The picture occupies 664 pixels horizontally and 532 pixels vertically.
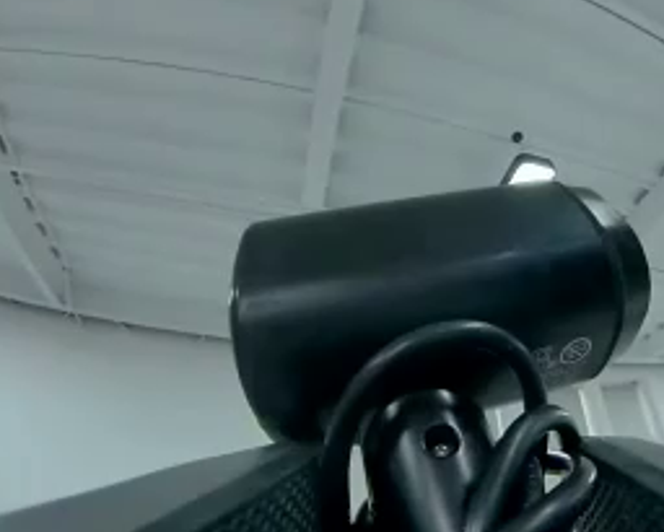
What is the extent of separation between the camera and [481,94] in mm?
1682

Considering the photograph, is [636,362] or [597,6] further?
[636,362]

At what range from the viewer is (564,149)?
1.847m

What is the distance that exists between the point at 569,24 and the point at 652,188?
1366 millimetres

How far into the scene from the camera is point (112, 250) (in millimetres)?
3031

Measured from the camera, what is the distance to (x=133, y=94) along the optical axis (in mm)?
1926

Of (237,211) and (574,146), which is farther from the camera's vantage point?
(237,211)

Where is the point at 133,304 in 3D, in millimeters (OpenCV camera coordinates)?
(-1726, 333, 3493)

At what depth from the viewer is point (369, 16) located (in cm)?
148.2

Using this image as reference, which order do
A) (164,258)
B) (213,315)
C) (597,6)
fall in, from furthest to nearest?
(213,315) > (164,258) > (597,6)

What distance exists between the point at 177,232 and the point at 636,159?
118.79 inches

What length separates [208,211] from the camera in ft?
8.482

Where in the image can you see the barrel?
(437, 302)

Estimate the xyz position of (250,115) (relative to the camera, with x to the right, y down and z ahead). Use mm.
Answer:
(-430, -735, 1964)

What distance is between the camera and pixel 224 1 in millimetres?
1511

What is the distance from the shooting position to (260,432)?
10.707ft

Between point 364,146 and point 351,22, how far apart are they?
0.781 metres

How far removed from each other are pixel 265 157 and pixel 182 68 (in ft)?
2.008
